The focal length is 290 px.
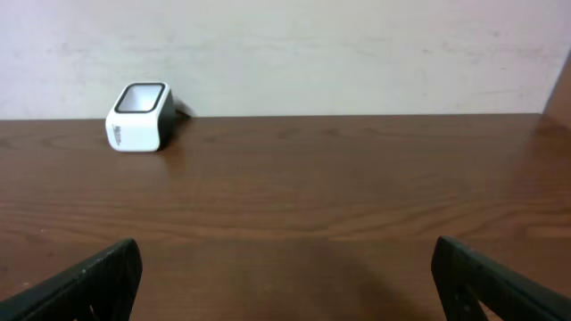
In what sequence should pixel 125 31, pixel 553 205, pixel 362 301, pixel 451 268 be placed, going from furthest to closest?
1. pixel 125 31
2. pixel 553 205
3. pixel 362 301
4. pixel 451 268

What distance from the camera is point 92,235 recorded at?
0.324m

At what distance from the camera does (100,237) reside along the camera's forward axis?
321 millimetres

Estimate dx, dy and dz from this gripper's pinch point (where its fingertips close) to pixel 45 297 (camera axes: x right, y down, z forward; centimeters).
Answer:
(-5.2, -0.5, -3.2)

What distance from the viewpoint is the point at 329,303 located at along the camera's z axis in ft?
0.820

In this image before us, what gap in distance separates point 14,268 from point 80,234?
0.195 ft

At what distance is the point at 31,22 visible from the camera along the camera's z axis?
1.709 ft

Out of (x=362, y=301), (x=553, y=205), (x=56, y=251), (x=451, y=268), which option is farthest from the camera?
(x=553, y=205)

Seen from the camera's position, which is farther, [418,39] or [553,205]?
[418,39]

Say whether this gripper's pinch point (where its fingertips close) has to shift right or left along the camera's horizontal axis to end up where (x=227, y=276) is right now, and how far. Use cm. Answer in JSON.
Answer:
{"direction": "left", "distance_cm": 5.3}

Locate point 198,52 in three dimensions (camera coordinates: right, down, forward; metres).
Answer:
(-0.159, -0.202, 0.545)

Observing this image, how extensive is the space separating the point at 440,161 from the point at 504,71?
0.282 m

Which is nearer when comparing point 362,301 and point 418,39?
point 362,301

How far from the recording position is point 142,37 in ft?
1.744

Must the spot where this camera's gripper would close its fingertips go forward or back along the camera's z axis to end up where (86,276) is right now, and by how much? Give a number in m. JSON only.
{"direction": "back", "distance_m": 0.023}

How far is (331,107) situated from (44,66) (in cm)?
57.3

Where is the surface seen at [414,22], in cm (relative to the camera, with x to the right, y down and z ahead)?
(23.6, -24.6, 51.6)

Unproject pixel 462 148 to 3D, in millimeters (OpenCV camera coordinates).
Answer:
(300, -18, 479)

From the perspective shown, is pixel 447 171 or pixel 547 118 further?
pixel 547 118

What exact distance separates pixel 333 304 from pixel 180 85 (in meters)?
0.493

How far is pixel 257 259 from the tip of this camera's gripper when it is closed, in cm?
21.0

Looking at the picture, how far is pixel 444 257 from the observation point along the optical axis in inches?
3.50

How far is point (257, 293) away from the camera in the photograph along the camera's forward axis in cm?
25.9

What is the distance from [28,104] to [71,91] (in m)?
0.105

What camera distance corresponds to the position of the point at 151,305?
9.89 inches

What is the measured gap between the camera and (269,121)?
0.586 metres

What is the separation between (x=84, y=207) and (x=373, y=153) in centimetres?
42.0
